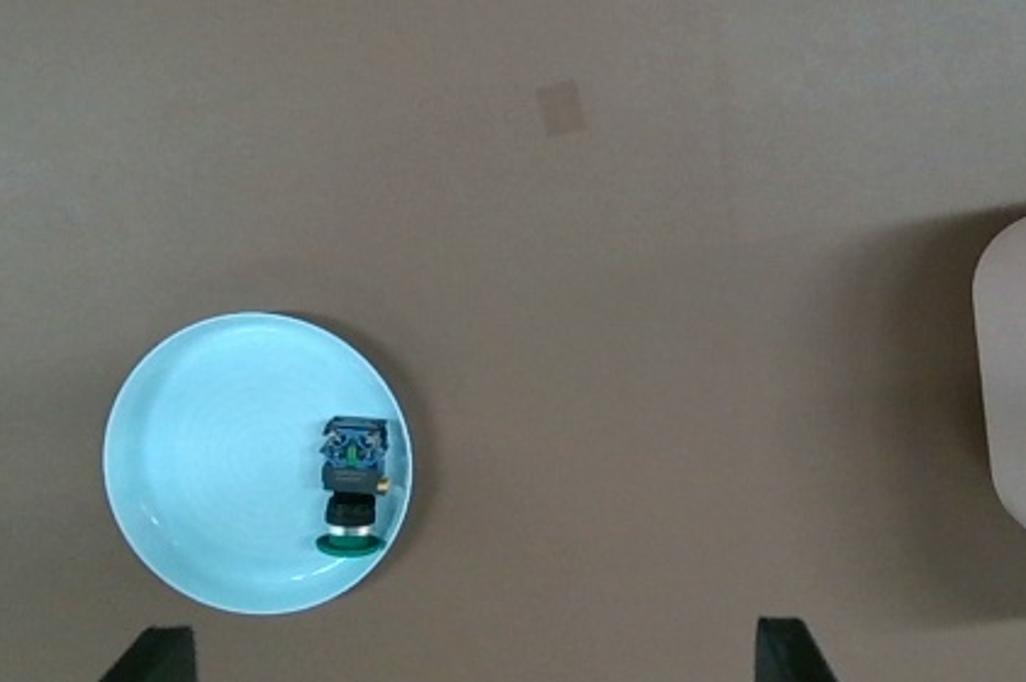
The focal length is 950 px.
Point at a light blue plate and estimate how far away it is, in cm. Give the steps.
Location: (193, 468)
Edge pixels: (103, 462), (413, 462)
Span in pixels = 413 - 103 = 310 px
Physical span ≈ 18.6 cm
Distance = focal length · physical span / span in pixels = 950 · 18.6 / 310 = 57.0 cm
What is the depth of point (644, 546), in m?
0.584
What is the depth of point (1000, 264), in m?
0.510
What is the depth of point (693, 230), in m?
0.566
